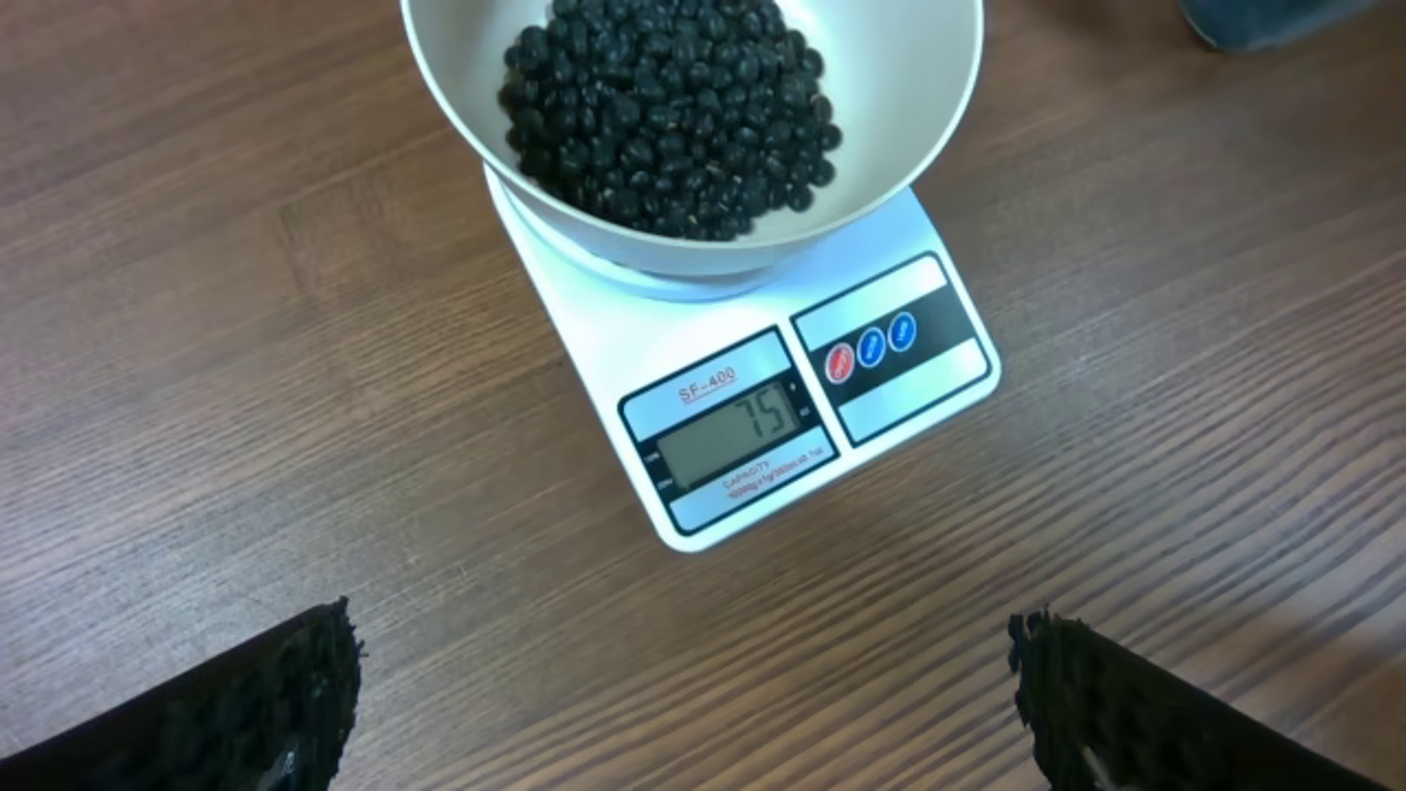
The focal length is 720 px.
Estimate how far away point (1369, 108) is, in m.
0.352
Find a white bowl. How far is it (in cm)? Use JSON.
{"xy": [901, 45], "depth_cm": 24.2}
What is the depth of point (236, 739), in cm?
7.2
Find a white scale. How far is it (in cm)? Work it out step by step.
Pixel: (763, 376)
Edges: (577, 370), (917, 200)
Size in the image = sqrt((917 - 577)^2 + (370 - 200)^2) = 380 px
Actual size ≈ 15.0 cm
Depth = focal length * actual size / size in the image = 720 * 15.0 / 380 = 28.4 cm
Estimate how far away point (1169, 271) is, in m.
0.320
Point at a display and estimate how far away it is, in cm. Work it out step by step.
Pixel: (754, 420)
Edges: (669, 465), (790, 402)
Size in the image = sqrt((790 - 669)^2 + (465 - 402)^2) = 136 px
Actual size ≈ 5.1 cm
Depth = focal length * actual size / size in the image = 720 * 5.1 / 136 = 27.0 cm
